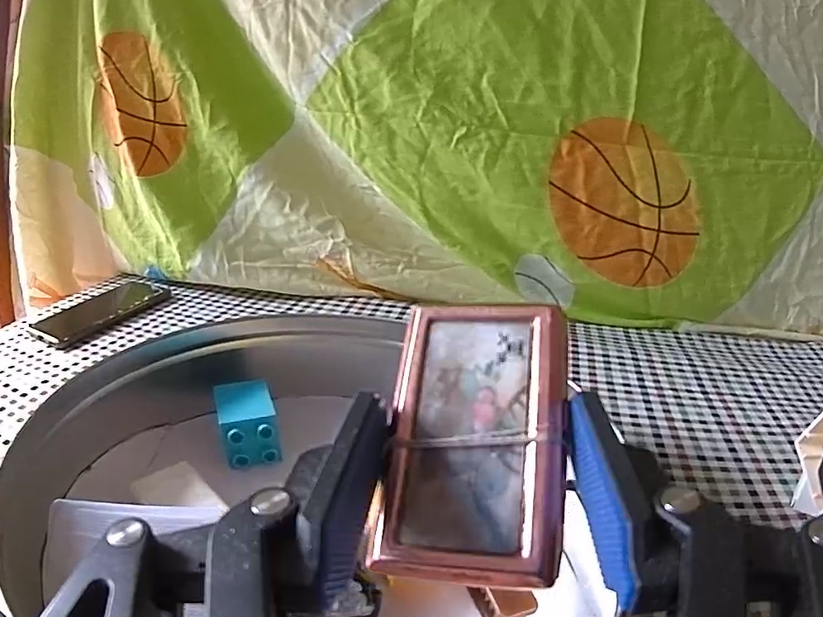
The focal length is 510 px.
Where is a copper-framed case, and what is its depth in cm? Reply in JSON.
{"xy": [405, 549], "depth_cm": 9.9}
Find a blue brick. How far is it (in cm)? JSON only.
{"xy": [244, 407], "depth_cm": 24.3}
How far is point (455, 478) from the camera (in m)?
0.108
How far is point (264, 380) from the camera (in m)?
0.296
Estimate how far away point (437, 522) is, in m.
0.102
